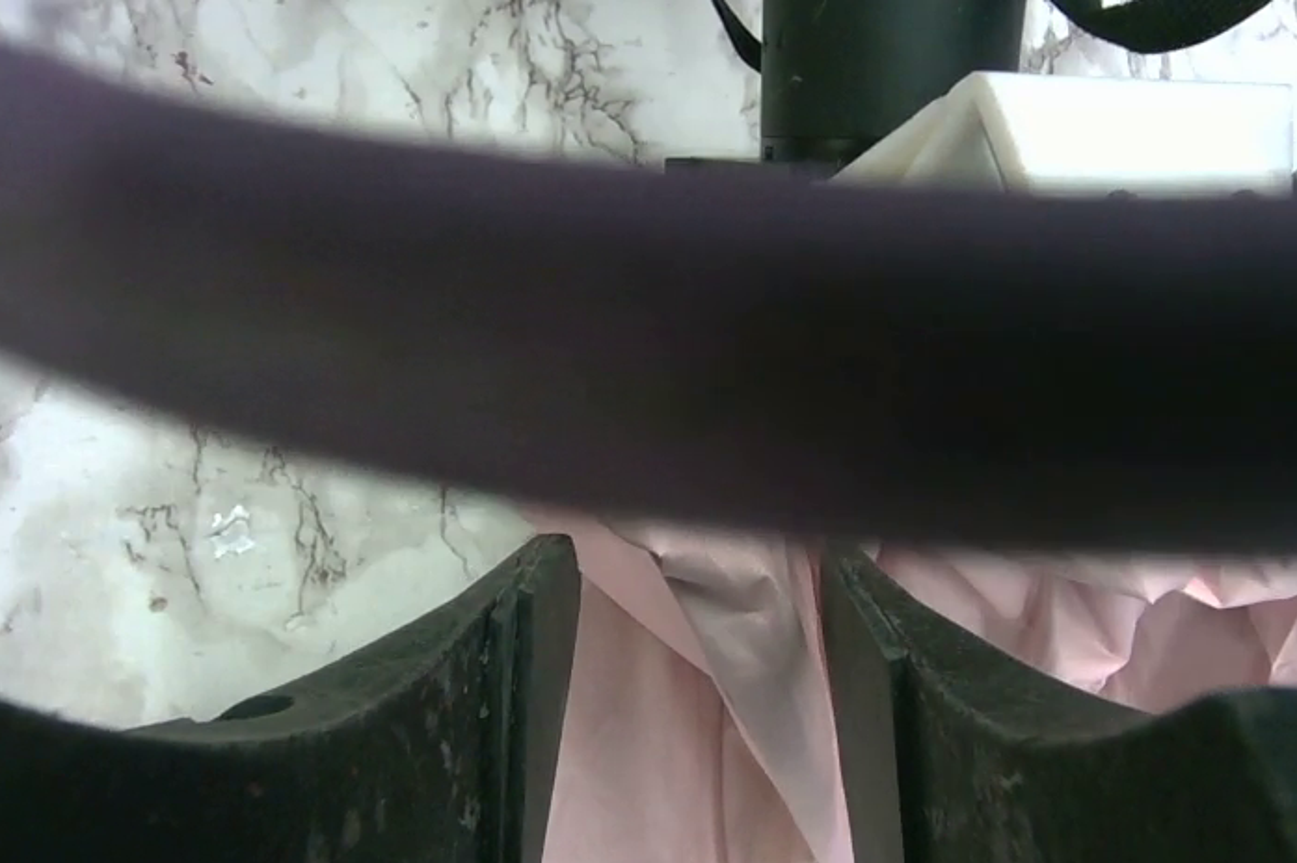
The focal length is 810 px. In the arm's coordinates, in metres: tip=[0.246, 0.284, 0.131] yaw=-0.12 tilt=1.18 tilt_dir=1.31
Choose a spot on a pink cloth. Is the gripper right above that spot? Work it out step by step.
Pink cloth: pixel (700, 804)
Spot straight below the gripper: (681, 561)
Gap right in the image ≈ 0.030 m
Gap up in the image ≈ -0.057 m
Image right, in the arm's axes = (cos(yaw), sin(yaw)) = (cos(-0.12), sin(-0.12)) = (0.993, -0.120)
Image up, in the arm's axes = (-sin(yaw), cos(yaw)) = (0.120, 0.993)
Move = gap right * image right + gap up * image up = 0.030 * (0.993, -0.120) + (-0.057) * (0.120, 0.993) = (0.023, -0.060) m
Target = tip + move = (0.246, 0.284) + (0.023, -0.060) = (0.269, 0.224) m
Distance to move = sqrt(0.023^2 + (-0.060)^2) = 0.064 m
Lined up (within 0.02 m)? 0.064 >= 0.02, so no
